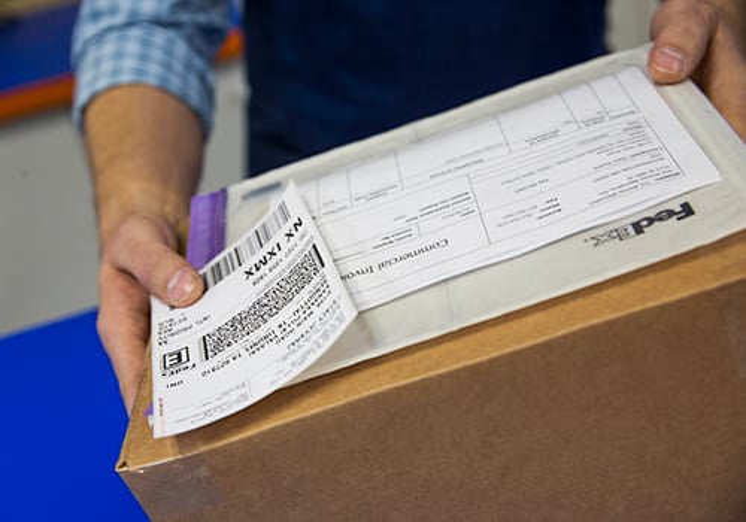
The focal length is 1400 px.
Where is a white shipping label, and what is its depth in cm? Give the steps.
Position in the image: (249, 322)
Endpoints: (154, 433), (321, 239)
Span in the image = √((321 - 154)² + (433 - 239)²) = 256 px
Real span ≈ 15.2 cm
Distance from the camera = focal length · real span / span in the image = 1400 · 15.2 / 256 = 83.1 cm
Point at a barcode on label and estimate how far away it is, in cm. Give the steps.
Position in the image: (263, 306)
Endpoints: (202, 357), (321, 258)
Span in the image = √((321 - 202)² + (357 - 258)²) = 155 px
Real span ≈ 9.2 cm
Distance from the camera = focal length · real span / span in the image = 1400 · 9.2 / 155 = 83.1 cm
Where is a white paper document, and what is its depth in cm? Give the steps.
Position in the image: (503, 187)
Endpoints: (327, 243), (682, 127)
Span in the image = √((682 - 327)² + (243 - 127)²) = 373 px
Real span ≈ 22.9 cm
Distance from the camera = focal length · real span / span in the image = 1400 · 22.9 / 373 = 86.0 cm
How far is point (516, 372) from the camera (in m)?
0.780
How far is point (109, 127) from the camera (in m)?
1.177
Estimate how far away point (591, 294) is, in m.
0.786
